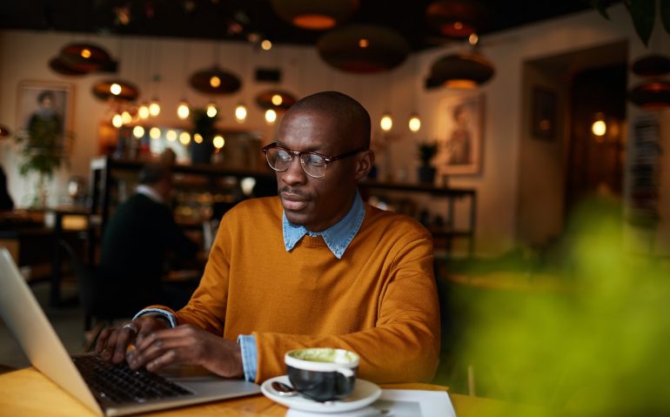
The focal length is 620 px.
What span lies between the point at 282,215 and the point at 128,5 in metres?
5.91

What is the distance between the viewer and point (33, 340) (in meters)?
0.95

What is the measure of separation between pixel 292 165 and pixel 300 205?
3.4 inches

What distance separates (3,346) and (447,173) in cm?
667

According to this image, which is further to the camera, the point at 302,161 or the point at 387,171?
the point at 387,171

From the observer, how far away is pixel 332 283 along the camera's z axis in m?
1.40

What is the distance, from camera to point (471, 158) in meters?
9.15

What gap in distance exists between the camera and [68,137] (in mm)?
9992

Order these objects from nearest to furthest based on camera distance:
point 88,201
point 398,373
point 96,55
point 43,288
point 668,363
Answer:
point 668,363 → point 398,373 → point 96,55 → point 43,288 → point 88,201

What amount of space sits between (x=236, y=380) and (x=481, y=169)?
8385 mm

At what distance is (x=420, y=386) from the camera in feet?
3.41

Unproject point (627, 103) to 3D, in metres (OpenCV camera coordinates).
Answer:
(3.78, -1.36, 7.94)

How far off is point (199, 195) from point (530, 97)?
481 cm

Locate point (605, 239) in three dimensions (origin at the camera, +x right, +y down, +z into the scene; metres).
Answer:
(0.26, 0.03, 0.60)

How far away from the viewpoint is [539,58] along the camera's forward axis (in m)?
8.33

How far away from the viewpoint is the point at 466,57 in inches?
177

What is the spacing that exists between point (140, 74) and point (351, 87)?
11.7 ft

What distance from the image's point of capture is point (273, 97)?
6.64 metres

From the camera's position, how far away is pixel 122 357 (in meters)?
1.08

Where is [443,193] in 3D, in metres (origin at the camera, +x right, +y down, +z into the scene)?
(1.22, -0.17, 6.92)

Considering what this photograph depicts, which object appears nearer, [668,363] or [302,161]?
[668,363]

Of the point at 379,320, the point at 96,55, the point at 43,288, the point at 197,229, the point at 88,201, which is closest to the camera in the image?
the point at 379,320

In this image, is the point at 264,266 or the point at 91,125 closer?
the point at 264,266
